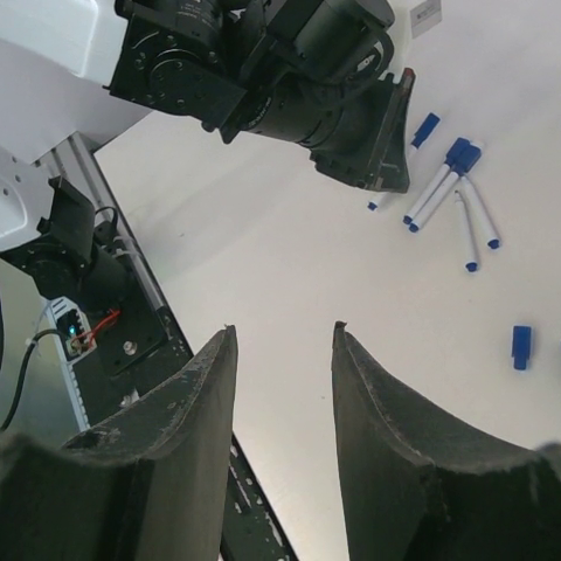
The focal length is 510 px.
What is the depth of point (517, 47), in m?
0.536
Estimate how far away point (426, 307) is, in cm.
43.4
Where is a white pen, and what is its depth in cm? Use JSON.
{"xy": [483, 219], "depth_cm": 45.2}
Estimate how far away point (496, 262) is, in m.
0.432
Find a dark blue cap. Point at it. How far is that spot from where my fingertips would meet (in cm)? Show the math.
Where the fingertips would meet: pixel (284, 338), depth ≈ 14.9 cm
Dark blue cap: pixel (520, 332), depth ≈ 39.0 cm
Ahead = object depth − fingertip depth = 39.0 − 14.9 = 24.1 cm
Right of the fingertips ≈ 18.1 cm
Down from the fingertips ≈ 2.3 cm
Total distance = √(ahead² + right² + down²) = √(24.1² + 18.1² + 2.3²) = 30.2 cm
